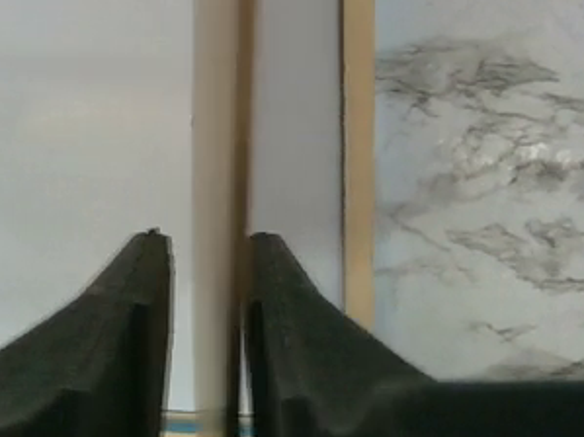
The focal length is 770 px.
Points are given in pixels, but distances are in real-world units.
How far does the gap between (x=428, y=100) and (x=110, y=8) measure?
0.17 m

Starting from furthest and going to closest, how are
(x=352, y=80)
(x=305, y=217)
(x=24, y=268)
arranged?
(x=24, y=268)
(x=305, y=217)
(x=352, y=80)

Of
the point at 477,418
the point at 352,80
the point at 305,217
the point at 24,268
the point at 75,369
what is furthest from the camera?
the point at 24,268

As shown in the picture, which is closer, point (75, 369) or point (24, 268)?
point (75, 369)

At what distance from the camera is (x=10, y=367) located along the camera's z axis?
8.3 centimetres

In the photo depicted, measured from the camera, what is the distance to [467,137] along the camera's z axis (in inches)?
15.95

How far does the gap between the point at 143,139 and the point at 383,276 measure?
0.15 metres

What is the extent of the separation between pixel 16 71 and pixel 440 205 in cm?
24.5

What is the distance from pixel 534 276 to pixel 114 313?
0.36m

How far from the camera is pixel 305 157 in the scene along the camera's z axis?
41.0cm

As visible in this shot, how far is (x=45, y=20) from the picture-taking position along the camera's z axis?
40.0 centimetres

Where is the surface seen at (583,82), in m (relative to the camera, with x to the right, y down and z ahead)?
(0.145, -0.068, 0.389)

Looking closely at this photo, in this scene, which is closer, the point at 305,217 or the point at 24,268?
the point at 305,217

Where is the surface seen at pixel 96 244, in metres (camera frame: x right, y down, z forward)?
(-0.116, 0.015, 0.449)

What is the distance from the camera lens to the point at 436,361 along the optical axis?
1.503 ft

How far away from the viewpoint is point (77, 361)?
85 millimetres

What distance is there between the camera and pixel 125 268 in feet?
0.40

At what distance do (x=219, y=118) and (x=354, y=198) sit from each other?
84 millimetres

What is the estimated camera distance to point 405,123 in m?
0.41

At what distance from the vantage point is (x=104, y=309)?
0.337 feet

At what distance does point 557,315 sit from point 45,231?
29.6cm

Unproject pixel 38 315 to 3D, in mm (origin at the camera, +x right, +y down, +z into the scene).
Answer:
(-158, 60, 472)

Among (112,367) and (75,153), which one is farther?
(75,153)
